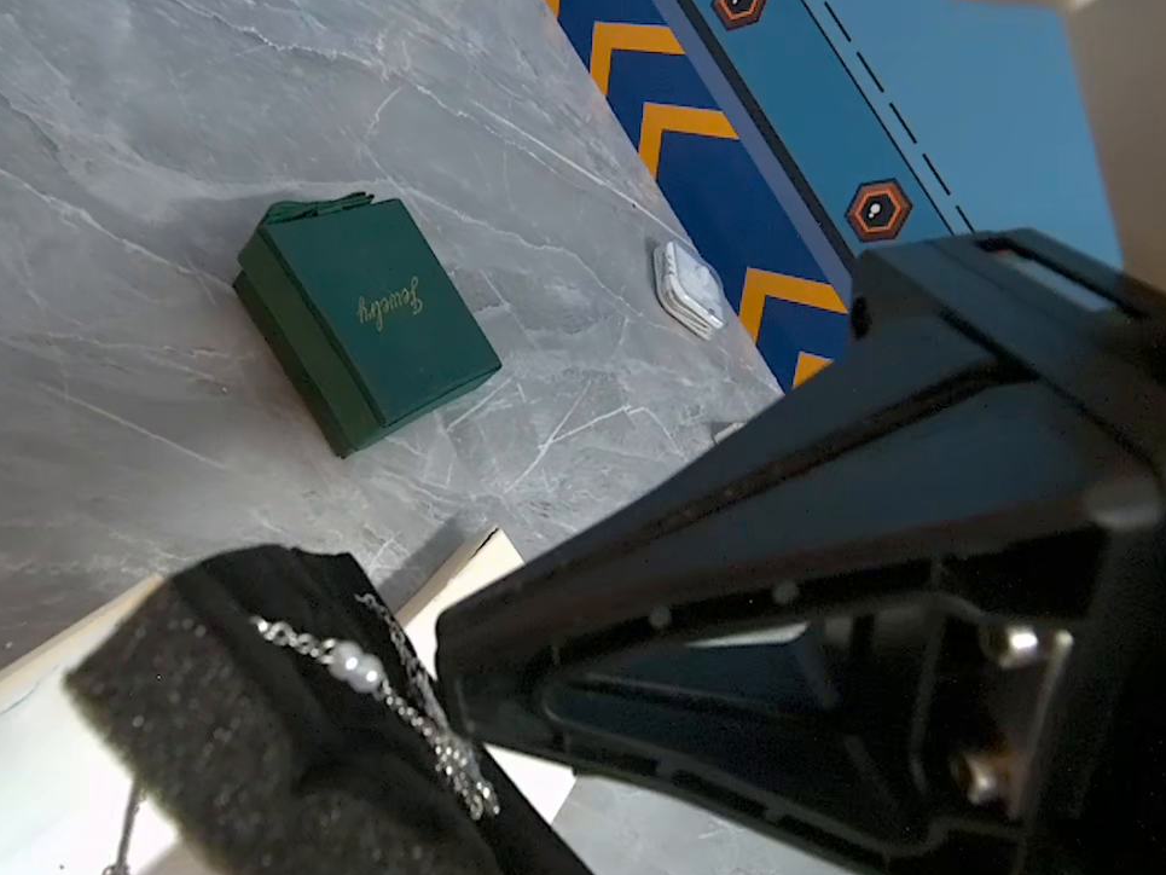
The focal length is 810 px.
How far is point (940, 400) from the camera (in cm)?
10.4
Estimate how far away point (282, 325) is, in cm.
31.5
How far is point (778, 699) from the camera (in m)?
0.13
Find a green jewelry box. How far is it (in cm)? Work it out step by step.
Position in the image: (346, 291)
Endpoints: (293, 202), (422, 415)
Size in pixels = sqrt((422 - 293)**2 + (415 - 202)**2) = 249 px
Physical size ~ 9.6 cm
Distance = focal length * physical size / size in pixels = 810 * 9.6 / 249 = 31.2 cm
